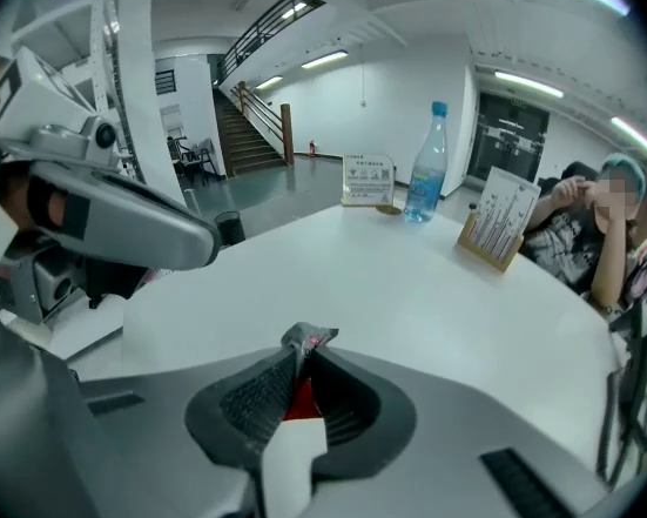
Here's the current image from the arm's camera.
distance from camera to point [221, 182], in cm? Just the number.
279.1

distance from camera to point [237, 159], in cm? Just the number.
304.3

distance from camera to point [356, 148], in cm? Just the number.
361.5

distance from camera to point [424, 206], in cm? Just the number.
33.0

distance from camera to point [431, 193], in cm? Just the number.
31.1

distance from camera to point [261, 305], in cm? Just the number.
18.9

